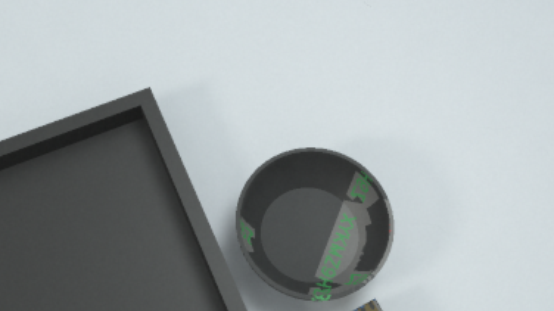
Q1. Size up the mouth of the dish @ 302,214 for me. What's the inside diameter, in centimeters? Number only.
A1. 6.9

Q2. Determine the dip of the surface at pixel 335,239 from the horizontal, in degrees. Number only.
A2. 0

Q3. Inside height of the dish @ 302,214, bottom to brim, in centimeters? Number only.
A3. 2.1

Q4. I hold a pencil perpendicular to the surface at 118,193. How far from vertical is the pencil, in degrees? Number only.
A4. 0

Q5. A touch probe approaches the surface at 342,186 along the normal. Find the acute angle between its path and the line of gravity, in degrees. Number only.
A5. 50

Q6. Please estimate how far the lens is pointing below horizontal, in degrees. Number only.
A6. 67

